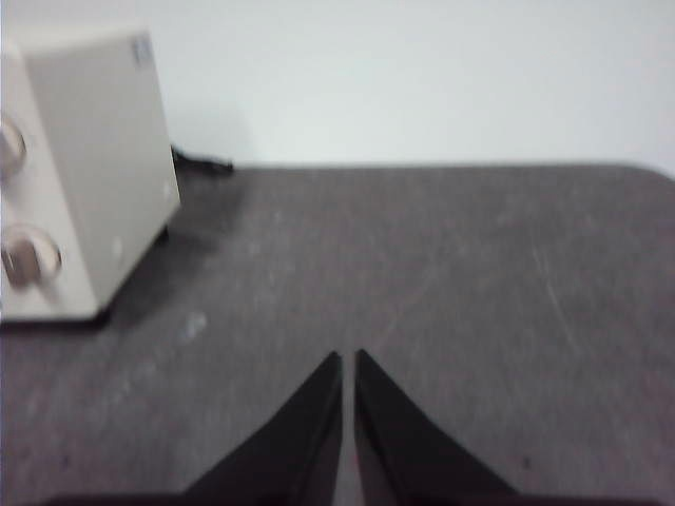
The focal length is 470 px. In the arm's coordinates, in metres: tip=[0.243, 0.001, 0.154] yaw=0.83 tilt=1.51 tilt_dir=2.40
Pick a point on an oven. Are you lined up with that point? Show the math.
Oven: pixel (74, 179)
Where the gripper would land if lowered straight down: below the picture
Offset right in the picture ≈ -0.168 m
Offset up in the picture ≈ 0.188 m
Picture right, in the arm's axes = (cos(yaw), sin(yaw)) = (cos(0.83), sin(0.83)) = (0.675, 0.738)
Picture up, in the arm's axes = (-sin(yaw), cos(yaw)) = (-0.738, 0.675)
Move = offset right × picture right + offset up × picture up = -0.168 × (0.675, 0.738) + 0.188 × (-0.738, 0.675) = (-0.252, 0.003) m
New position = tip + move = (0.243, 0.001) + (-0.252, 0.003) = (-0.009, 0.004) m
Distance to move = √((-0.252)² + 0.003²) = 0.252 m
Lined up (within 0.02 m)? 0.252 ≥ 0.02, so no
